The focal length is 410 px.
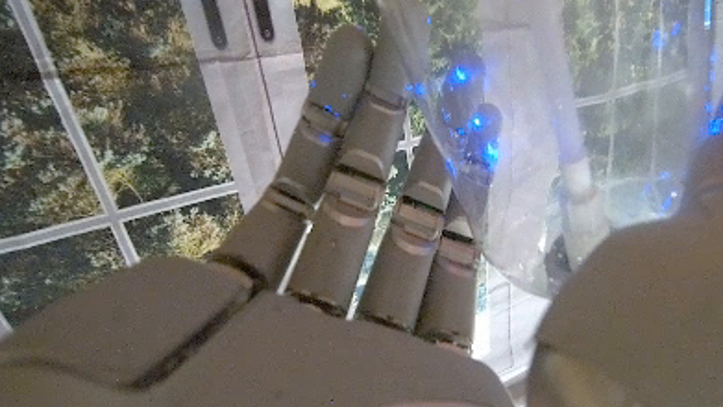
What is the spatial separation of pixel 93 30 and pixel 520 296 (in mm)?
677

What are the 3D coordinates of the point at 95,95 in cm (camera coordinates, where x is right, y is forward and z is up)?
(-23.9, 43.4, 9.1)

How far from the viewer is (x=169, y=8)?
1.411ft

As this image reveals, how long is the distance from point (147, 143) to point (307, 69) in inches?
6.96

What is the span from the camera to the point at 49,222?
1.501 ft

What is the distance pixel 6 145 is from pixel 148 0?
171mm

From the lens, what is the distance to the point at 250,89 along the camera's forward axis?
47.3cm

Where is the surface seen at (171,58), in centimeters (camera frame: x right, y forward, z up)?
(-17.8, 44.4, 12.8)

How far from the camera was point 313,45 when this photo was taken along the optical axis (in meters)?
0.479

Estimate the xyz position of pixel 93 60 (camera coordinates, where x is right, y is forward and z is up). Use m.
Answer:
(-0.235, 0.426, 0.118)

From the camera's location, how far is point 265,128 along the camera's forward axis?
1.610ft

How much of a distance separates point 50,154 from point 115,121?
0.060 meters

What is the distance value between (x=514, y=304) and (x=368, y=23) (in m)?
0.510

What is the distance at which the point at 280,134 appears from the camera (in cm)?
49.7

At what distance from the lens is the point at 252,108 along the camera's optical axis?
48.0 centimetres

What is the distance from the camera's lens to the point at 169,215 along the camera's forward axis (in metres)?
0.490

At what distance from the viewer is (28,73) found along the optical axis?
416 mm

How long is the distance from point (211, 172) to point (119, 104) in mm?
98
